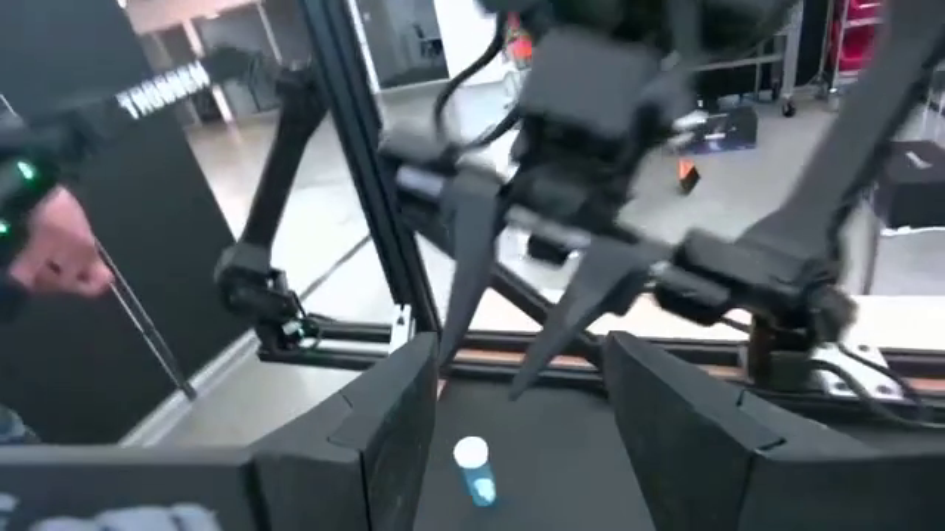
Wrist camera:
Query: Report the distance the blue bottle lies ahead of the fingertips along the gripper's heading. Report lengths in centimetres.
Result: 22
Query: vertical offset, wrist-cam image, gripper line to the blue bottle
Report lengths in centimetres. Positive means down.
Result: +22
Query: Is it a move to the right to line the TCP up with the blue bottle? Answer yes or no.
Result: No.
